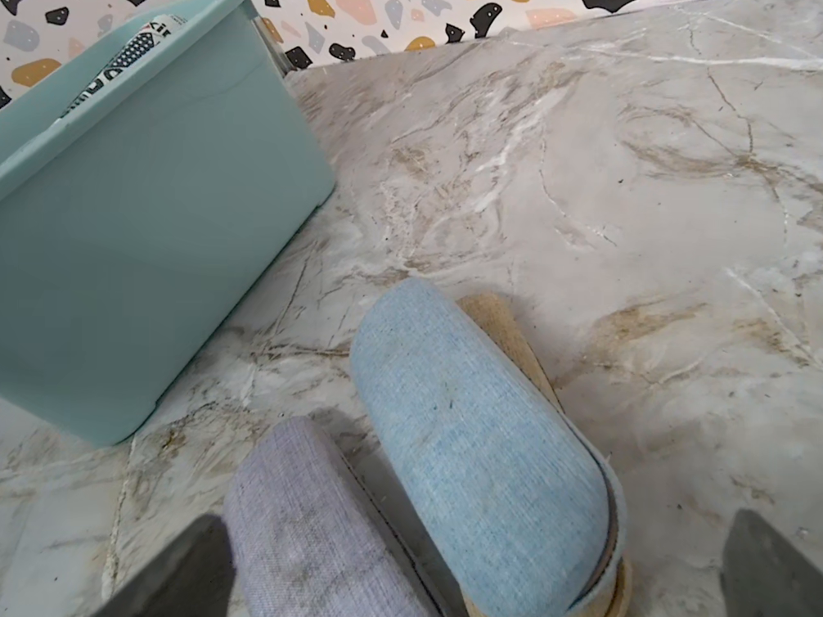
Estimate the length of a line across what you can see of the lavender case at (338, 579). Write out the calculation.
Physical size ≈ 7.0 cm
Endpoints: (250, 612), (412, 553)
Size in pixels = √((412 − 250)² + (612 − 553)²) = 172 px
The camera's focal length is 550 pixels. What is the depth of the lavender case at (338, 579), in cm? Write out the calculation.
Distance = focal length × physical size / size in pixels = 550 × 7.0 / 172 = 22.4 cm
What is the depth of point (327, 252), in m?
0.443
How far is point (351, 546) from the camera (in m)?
0.223
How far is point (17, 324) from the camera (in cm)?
31.8
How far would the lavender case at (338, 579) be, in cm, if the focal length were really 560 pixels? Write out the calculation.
Distance = focal length × physical size / size in pixels = 560 × 7.0 / 172 = 22.8 cm
